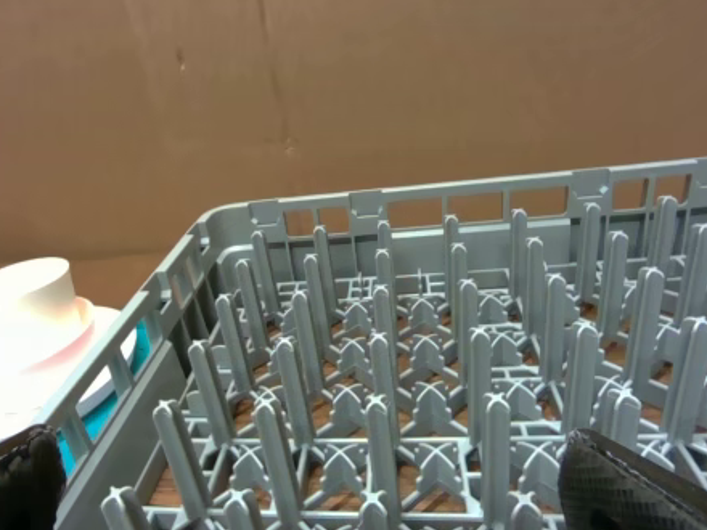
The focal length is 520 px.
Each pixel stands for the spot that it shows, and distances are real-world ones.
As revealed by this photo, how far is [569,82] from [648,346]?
0.313 m

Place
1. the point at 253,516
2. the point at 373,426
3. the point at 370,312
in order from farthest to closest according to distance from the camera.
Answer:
the point at 370,312, the point at 373,426, the point at 253,516

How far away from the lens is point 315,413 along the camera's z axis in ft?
1.193

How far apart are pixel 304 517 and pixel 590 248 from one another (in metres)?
0.313

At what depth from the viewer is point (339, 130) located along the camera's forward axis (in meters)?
0.578

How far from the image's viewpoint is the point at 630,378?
0.340 meters

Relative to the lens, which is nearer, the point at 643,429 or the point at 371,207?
the point at 643,429

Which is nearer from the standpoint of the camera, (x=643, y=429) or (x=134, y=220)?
(x=643, y=429)

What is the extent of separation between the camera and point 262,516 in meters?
0.274

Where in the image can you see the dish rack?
(442,381)

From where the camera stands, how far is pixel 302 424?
31.5 centimetres

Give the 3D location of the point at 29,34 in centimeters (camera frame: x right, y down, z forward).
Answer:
(-37.1, -26.4, 56.3)

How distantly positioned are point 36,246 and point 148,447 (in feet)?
1.680

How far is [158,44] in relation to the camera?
1.816ft

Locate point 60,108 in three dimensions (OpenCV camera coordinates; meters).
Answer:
(-0.354, -0.189, 0.598)

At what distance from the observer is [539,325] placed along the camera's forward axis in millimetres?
393

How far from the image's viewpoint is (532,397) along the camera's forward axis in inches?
12.66

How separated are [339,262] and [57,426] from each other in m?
0.287
